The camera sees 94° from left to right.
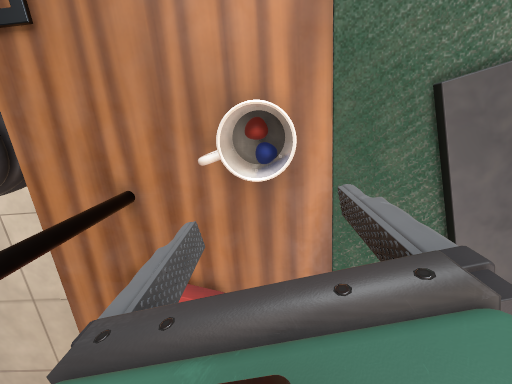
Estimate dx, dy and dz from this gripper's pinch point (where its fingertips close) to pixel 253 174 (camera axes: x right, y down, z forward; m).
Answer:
(-0.012, -0.042, 0.111)

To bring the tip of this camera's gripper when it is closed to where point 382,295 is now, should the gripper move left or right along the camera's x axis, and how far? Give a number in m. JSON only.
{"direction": "right", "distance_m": 0.021}

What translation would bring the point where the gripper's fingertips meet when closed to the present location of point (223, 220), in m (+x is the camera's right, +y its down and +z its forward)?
(-0.064, 0.027, 0.212)

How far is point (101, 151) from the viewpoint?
0.373m

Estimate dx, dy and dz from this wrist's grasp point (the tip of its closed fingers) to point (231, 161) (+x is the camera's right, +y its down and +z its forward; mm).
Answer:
(-40, -58, 113)

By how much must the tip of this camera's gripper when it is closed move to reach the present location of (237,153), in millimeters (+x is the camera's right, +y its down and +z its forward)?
(-37, -78, 173)

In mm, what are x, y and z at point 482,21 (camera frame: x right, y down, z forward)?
(286, -215, 300)

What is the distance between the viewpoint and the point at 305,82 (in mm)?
334

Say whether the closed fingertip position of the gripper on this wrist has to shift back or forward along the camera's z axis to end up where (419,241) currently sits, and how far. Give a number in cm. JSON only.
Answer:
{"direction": "back", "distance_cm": 9.5}

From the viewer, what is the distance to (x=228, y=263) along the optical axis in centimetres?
41.9

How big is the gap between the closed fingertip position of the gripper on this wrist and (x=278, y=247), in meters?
0.236

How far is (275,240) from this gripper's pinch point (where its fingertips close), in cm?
22.8

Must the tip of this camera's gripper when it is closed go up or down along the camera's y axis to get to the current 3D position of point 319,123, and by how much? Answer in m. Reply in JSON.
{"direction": "up", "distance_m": 0.121}

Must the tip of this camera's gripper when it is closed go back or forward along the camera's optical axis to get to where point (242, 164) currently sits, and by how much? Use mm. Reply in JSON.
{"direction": "forward", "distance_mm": 144}

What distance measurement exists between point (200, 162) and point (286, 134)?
123mm

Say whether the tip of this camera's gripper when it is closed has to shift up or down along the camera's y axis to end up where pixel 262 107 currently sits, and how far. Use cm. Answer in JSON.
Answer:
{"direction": "up", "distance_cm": 12.4}

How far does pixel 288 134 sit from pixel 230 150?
0.264 feet

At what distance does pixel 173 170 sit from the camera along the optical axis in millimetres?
377

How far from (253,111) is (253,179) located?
0.120 m

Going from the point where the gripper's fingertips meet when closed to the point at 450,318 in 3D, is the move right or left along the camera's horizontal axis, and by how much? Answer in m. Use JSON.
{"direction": "right", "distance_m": 0.029}
